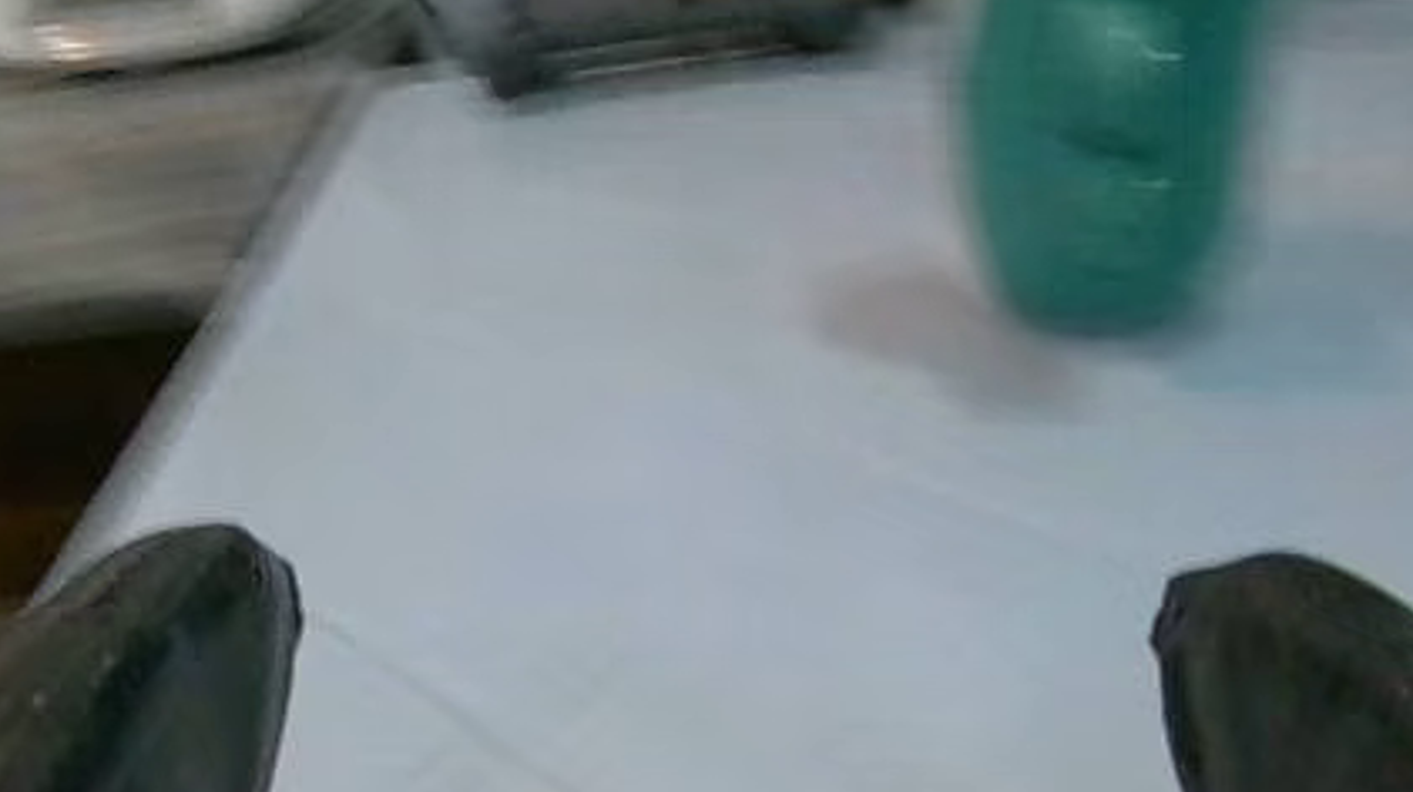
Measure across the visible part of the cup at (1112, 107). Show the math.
Real size ≈ 7.0 cm
Edges: (955, 64), (1243, 143)
Size in the image = √((1243 − 955)² + (143 − 64)²) = 299 px
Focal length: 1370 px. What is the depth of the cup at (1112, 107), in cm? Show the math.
Depth = focal length × real size / size in the image = 1370 × 7.0 / 299 = 32.1 cm
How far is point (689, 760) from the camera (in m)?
0.22
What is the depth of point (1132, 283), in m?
0.33
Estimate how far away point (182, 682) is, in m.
0.08
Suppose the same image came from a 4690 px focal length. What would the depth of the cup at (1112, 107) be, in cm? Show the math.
Depth = focal length × real size / size in the image = 4690 × 7.0 / 299 = 109.8 cm
